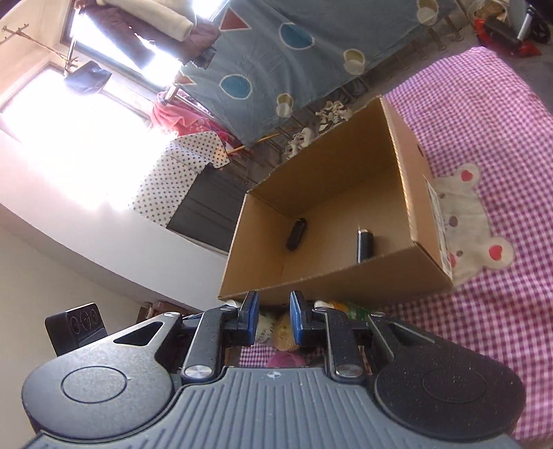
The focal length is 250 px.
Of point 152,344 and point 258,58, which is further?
point 258,58

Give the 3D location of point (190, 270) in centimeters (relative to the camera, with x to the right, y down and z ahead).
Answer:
(-37.6, 14.9, 112.3)

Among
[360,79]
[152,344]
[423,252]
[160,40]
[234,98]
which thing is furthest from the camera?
[234,98]

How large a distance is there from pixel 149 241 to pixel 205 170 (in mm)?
540

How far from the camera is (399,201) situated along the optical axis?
0.32m

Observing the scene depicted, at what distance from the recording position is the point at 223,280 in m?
0.40

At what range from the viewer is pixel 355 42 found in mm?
1085

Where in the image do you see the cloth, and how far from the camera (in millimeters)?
(484,121), 239 millimeters

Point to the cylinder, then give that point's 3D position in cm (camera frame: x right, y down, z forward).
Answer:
[365,245], at (11.5, 1.0, 32.2)

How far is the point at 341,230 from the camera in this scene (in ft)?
1.29

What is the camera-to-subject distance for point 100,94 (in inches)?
62.95

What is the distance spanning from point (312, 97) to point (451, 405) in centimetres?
173.0

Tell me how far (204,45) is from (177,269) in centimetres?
106.0

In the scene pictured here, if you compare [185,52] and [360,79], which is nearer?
[185,52]

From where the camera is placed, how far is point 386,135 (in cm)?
31.2

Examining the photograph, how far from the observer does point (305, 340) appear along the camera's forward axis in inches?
3.54

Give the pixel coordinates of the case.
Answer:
(296, 235)

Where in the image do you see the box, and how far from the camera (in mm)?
(328, 276), 226 mm

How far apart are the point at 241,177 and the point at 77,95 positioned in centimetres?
140.3

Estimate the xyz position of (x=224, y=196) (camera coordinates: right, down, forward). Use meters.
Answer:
(-0.287, -0.231, 1.444)

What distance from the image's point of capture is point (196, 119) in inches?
69.28
